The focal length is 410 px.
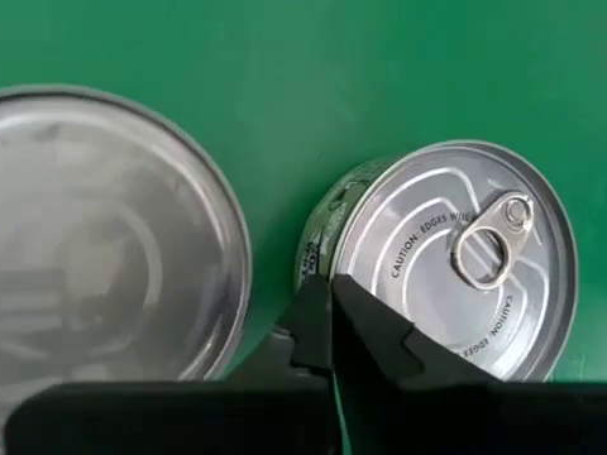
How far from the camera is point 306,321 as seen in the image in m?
0.078

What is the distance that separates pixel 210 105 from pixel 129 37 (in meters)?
0.031

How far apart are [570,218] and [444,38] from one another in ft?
0.305

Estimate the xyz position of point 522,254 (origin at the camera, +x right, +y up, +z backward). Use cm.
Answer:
(7.0, -0.9, -13.4)

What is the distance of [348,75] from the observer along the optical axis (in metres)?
0.145

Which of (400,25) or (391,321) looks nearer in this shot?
(391,321)

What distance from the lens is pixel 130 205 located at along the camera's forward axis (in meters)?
0.094

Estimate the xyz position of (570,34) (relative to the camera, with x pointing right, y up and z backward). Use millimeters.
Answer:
(111, 80, -175)

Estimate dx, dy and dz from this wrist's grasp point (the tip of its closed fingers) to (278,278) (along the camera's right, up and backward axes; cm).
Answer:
(-1.4, 0.1, -3.1)

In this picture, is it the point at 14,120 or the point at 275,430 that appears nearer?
the point at 275,430

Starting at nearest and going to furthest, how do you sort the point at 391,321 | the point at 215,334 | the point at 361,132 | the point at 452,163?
1. the point at 391,321
2. the point at 215,334
3. the point at 452,163
4. the point at 361,132

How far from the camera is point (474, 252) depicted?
0.128 m

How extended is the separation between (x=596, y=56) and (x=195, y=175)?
0.182 m

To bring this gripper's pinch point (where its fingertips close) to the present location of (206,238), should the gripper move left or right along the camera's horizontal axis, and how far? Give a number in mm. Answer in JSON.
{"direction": "left", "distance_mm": 29}

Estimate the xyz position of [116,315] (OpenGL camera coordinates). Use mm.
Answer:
(-44, -21, -94)

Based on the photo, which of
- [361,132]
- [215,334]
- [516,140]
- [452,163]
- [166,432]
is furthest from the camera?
[516,140]

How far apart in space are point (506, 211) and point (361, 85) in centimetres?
6.5

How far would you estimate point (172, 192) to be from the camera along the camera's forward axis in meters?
0.097

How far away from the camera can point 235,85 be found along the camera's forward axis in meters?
0.134

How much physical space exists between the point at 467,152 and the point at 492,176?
0.040 feet

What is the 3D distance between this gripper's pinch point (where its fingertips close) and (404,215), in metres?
0.034

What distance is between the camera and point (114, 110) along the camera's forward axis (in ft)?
0.298

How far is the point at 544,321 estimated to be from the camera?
5.38 inches

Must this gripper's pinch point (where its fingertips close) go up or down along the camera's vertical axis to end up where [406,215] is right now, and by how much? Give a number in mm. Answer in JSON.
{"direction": "up", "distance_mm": 22}

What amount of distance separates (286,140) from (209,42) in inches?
1.57

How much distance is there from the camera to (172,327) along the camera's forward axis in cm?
9.8

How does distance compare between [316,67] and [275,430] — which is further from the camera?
[316,67]
